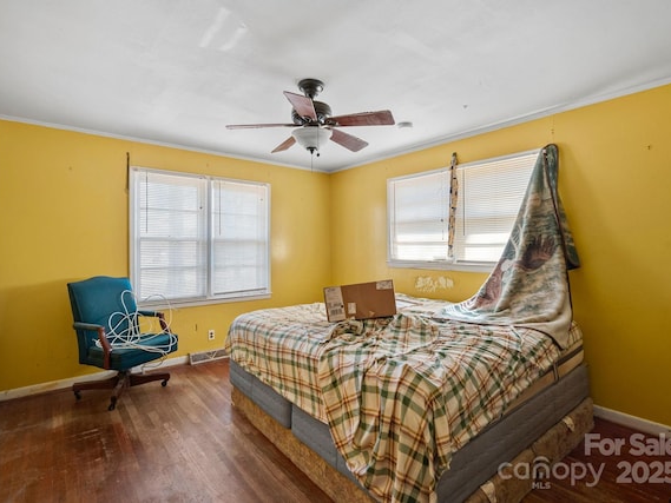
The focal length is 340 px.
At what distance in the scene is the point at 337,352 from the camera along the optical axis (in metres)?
1.87

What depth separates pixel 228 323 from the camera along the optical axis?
4220 mm

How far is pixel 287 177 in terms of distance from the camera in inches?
189

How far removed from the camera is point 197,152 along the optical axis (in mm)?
4006

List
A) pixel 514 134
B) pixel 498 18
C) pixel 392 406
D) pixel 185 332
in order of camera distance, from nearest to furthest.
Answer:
pixel 392 406 < pixel 498 18 < pixel 514 134 < pixel 185 332

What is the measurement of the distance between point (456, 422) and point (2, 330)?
373 centimetres

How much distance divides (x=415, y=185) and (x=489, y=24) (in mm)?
2305

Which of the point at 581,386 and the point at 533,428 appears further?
the point at 581,386

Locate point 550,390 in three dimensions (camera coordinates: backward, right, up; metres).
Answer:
(-2.19, 1.36, -0.88)

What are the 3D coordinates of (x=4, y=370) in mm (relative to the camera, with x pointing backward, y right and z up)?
(-2936, -2907, -1043)

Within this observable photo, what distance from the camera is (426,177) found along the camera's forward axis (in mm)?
3985

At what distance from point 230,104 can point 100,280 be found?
210 centimetres

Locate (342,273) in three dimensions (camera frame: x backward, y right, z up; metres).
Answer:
(-5.07, 0.10, -0.33)

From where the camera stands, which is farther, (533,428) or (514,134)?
(514,134)

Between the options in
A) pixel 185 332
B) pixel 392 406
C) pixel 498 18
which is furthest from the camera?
pixel 185 332

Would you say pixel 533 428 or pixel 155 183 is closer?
pixel 533 428

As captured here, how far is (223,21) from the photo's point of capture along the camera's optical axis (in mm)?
1771

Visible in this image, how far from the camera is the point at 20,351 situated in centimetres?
301

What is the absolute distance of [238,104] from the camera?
2.77 meters

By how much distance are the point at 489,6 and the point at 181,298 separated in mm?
3751

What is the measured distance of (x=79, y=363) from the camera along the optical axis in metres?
3.10

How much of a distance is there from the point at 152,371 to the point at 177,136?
8.29 feet

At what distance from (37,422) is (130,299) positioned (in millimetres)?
1171
